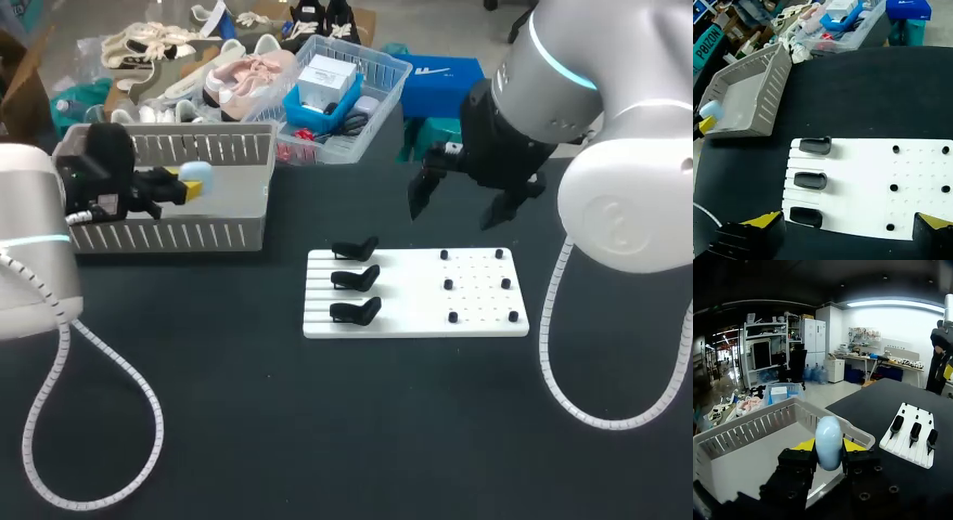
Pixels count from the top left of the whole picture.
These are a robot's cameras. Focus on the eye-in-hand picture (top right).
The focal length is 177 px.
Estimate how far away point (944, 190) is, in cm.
23.2
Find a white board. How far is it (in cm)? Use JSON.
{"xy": [913, 170], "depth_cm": 25.9}
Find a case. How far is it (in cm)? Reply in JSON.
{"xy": [710, 111], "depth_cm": 27.2}
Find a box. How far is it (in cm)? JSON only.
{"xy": [749, 91], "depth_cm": 46.1}
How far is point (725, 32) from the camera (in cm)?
166.7
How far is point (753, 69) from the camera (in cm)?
45.5
